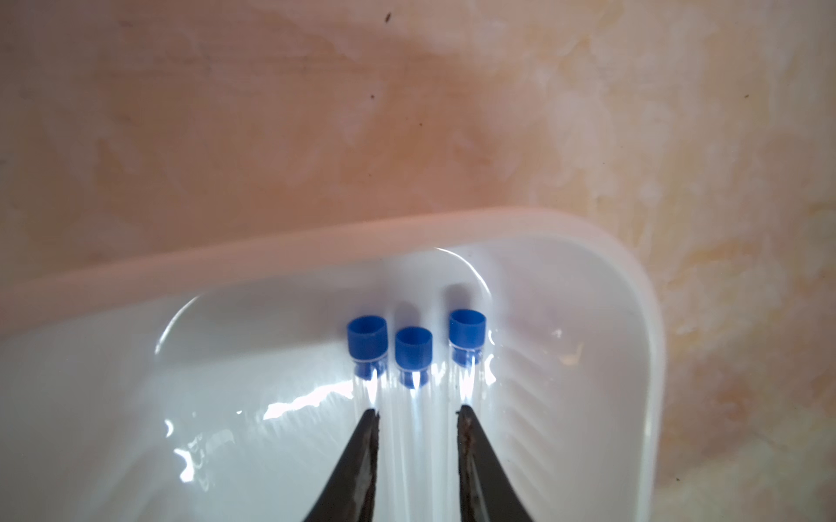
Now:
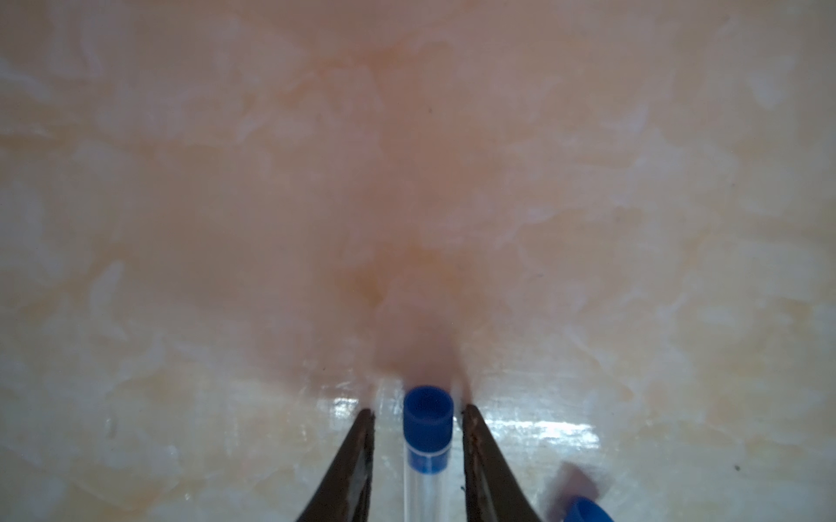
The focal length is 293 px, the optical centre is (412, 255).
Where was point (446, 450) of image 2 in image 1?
moved
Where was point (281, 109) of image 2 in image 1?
out of view
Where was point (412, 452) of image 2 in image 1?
moved
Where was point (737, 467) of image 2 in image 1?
out of view
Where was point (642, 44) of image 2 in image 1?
out of view
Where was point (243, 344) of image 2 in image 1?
out of view
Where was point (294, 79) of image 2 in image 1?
out of view
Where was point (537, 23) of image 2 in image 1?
out of view
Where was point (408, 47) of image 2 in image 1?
out of view
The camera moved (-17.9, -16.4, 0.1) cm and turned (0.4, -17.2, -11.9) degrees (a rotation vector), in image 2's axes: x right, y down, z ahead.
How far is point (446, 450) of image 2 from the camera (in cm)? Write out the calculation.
Match in image 1: it moved, so can't triangulate
Depth ≈ 8.6 cm
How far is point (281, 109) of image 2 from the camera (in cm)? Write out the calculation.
Match in image 1: out of view, so can't triangulate
Depth ≈ 7.9 cm
